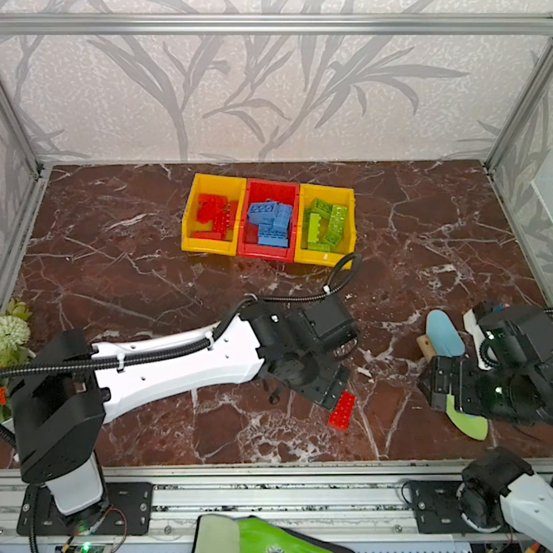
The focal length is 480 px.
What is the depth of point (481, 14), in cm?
97.1
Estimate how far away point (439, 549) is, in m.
0.721
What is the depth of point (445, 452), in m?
0.813
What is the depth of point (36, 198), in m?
1.190
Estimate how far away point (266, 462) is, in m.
0.803
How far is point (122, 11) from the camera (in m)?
0.955
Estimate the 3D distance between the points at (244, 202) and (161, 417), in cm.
46.1
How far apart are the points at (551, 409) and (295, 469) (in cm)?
46.9
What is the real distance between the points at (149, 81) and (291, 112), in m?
0.339
